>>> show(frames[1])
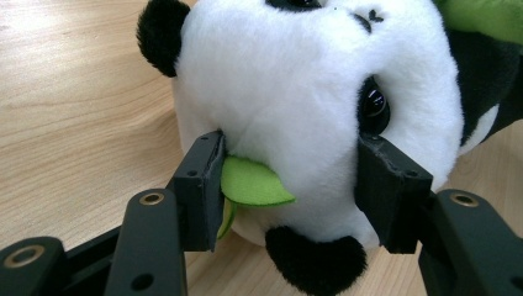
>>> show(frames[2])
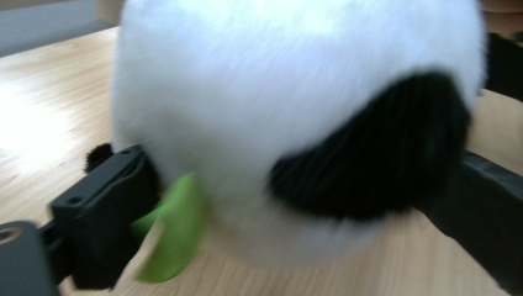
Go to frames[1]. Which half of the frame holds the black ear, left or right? left
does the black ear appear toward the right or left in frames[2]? right
